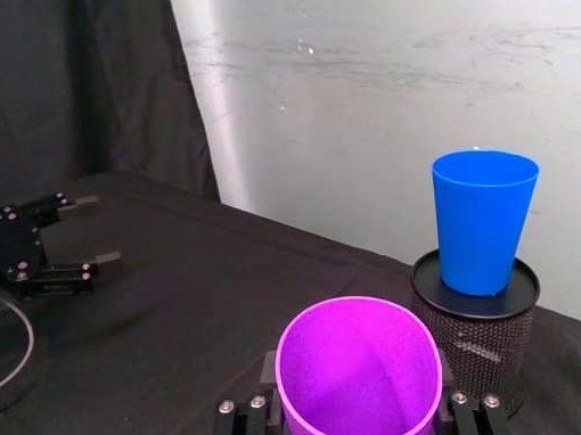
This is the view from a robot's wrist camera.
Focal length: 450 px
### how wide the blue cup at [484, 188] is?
roughly 0.053 metres

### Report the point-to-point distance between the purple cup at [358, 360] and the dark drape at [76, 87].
0.817 metres

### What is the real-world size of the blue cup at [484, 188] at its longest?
Looks like 0.100 metres.

